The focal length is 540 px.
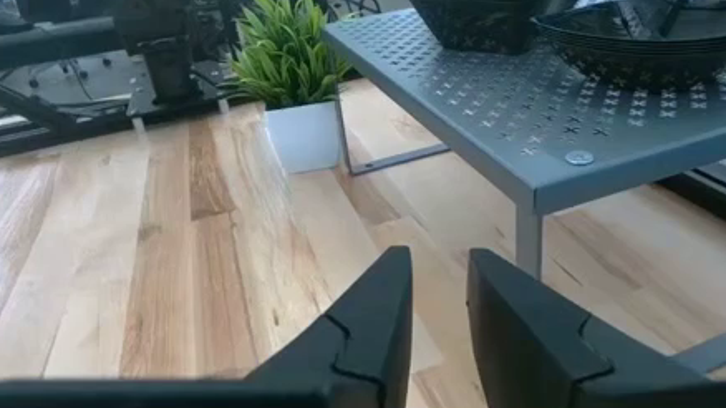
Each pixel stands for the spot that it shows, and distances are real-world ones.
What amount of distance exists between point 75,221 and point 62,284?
0.107 meters

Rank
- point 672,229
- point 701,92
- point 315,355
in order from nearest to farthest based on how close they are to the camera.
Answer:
1. point 315,355
2. point 701,92
3. point 672,229

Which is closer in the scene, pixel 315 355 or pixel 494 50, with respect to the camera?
pixel 315 355

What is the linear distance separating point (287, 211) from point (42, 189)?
295 mm

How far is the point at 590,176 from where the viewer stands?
0.179 m

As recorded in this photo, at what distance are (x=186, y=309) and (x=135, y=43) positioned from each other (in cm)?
42.5

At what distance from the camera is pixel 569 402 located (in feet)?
0.198

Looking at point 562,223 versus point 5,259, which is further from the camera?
point 5,259

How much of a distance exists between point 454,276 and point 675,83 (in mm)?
180

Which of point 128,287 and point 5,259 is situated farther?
point 5,259

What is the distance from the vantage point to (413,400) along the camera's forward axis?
0.900ft

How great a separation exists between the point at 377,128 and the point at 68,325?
34.5 centimetres

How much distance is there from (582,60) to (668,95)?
0.132ft

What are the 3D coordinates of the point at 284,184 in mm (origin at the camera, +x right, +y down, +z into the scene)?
(-72, -18, 504)

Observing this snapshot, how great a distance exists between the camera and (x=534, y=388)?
0.071 m

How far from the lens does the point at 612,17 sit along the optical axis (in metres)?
0.267

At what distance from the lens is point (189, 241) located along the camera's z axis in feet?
1.444

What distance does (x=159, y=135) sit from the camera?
0.669 m

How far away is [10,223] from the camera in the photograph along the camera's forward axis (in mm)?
518

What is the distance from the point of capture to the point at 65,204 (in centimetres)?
53.3

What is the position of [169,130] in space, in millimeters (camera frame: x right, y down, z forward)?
(-242, -93, 682)

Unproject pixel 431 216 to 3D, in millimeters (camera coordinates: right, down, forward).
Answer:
(54, 9, 419)

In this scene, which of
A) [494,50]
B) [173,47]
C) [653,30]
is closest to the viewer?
[653,30]
